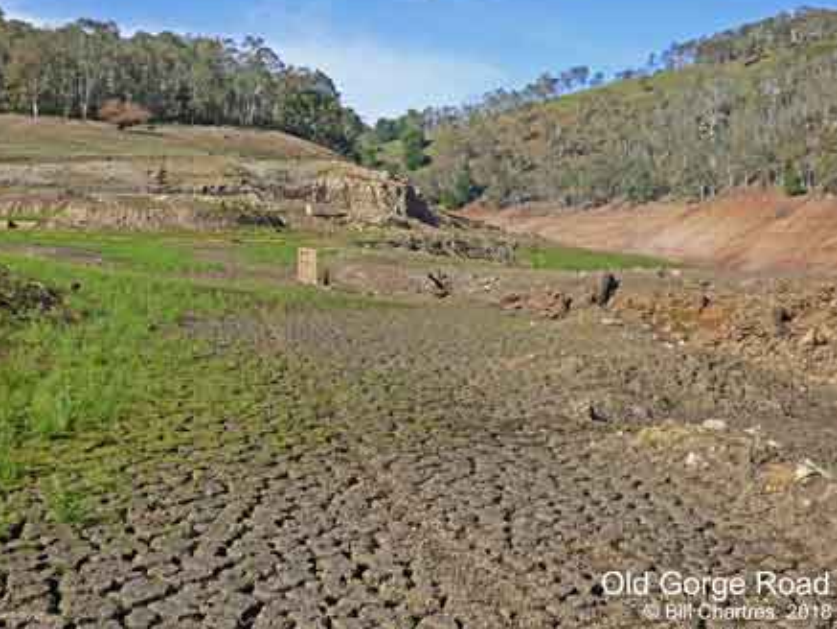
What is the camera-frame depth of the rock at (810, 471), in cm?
642.0
